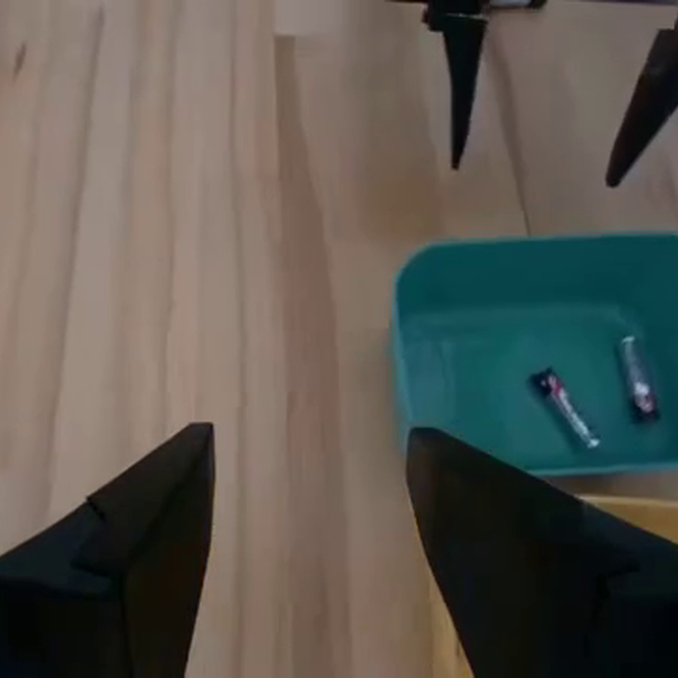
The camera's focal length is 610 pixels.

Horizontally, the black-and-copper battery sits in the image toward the right.
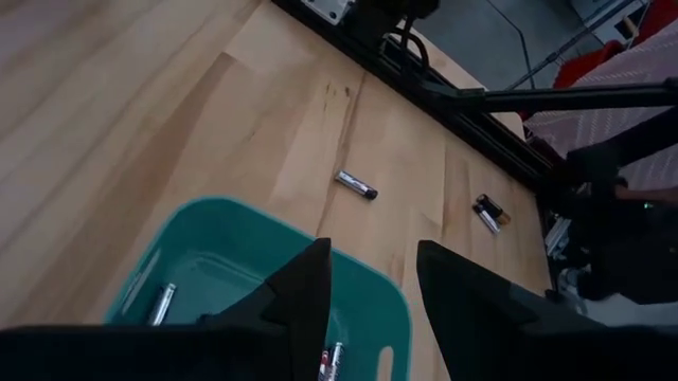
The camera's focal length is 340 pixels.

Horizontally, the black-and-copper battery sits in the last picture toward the right.
